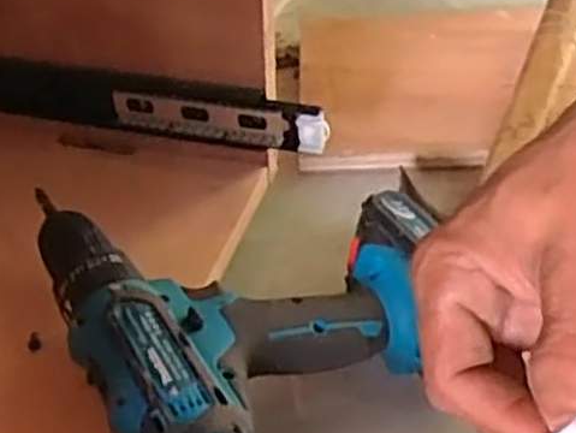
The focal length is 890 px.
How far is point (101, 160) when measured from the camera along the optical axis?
0.616 meters

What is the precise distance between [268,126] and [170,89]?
0.070 meters

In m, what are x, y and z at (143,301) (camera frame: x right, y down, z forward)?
(-0.073, 0.043, 0.443)

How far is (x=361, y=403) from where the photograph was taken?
504 mm

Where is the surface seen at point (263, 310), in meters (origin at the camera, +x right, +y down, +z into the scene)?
(-0.013, 0.050, 0.469)

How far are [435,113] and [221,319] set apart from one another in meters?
0.297

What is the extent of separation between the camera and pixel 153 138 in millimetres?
616

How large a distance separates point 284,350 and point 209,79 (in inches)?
7.71

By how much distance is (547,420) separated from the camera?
9.98 inches

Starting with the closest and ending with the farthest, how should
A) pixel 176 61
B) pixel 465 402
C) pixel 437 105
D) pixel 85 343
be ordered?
pixel 465 402, pixel 85 343, pixel 176 61, pixel 437 105

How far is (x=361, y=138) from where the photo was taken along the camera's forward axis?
0.663 m

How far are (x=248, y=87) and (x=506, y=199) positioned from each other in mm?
309

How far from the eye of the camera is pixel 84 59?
0.591 m

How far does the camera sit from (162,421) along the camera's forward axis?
0.391 metres

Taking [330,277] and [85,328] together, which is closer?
[85,328]

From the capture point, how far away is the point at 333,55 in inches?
29.68

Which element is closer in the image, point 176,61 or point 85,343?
point 85,343

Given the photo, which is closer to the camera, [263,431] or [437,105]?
[263,431]

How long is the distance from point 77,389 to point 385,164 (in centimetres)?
29.2

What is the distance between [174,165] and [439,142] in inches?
7.79

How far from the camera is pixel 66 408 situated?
463mm

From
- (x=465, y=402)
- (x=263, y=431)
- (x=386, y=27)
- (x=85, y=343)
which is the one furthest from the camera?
(x=386, y=27)

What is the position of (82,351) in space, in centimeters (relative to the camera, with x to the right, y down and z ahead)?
(-10.3, 6.8, 43.8)
